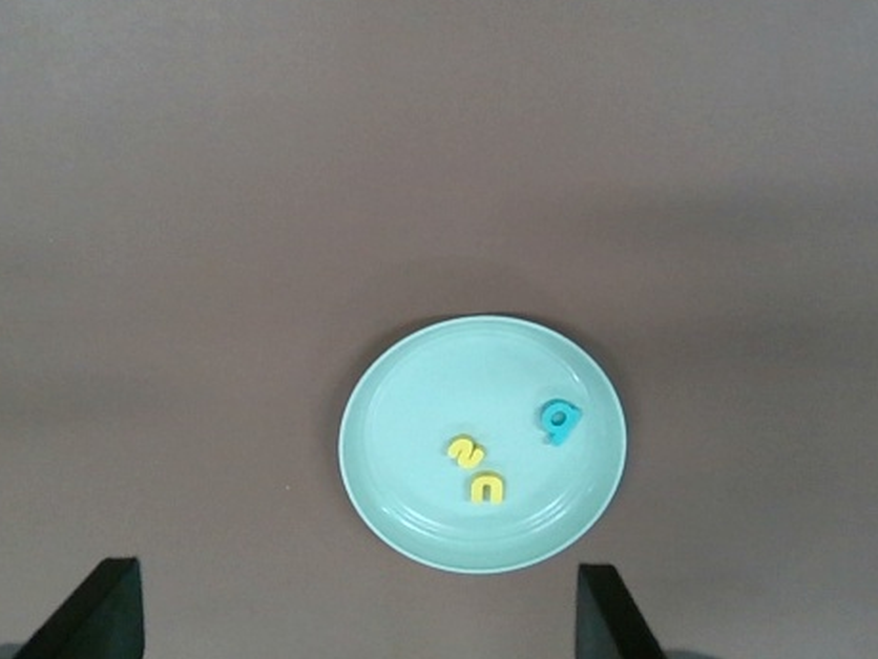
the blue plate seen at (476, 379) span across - 7.7 inches.
